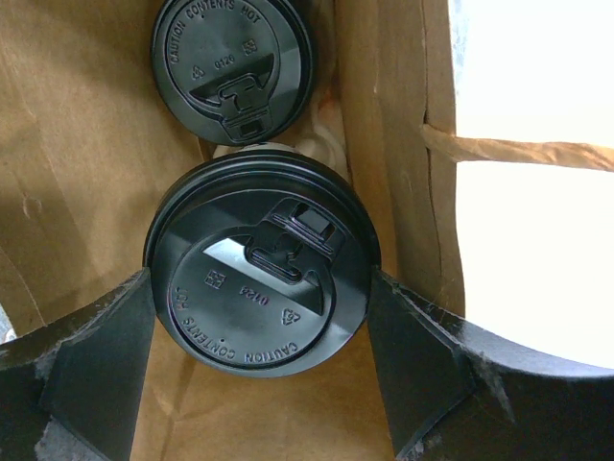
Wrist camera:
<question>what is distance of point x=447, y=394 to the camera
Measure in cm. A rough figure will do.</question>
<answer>9cm.</answer>
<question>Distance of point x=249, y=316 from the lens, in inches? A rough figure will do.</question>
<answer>6in.</answer>
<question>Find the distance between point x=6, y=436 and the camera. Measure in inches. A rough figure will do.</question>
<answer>2in.</answer>
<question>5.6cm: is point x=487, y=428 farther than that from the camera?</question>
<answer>Yes.</answer>
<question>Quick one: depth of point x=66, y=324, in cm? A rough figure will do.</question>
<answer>9cm.</answer>
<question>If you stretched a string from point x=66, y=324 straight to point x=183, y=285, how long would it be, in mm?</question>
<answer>52mm.</answer>
